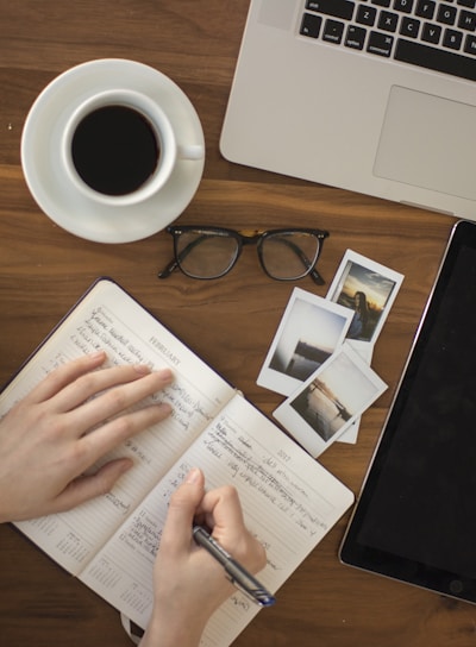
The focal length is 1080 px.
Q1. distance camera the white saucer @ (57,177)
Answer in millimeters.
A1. 834mm

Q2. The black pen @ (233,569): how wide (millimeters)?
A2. 13mm

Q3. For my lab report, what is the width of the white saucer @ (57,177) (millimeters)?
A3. 143mm

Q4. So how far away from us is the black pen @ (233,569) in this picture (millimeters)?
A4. 847mm

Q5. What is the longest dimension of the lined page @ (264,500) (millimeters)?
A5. 215mm

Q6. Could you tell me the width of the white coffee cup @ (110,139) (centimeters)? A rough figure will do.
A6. 9cm

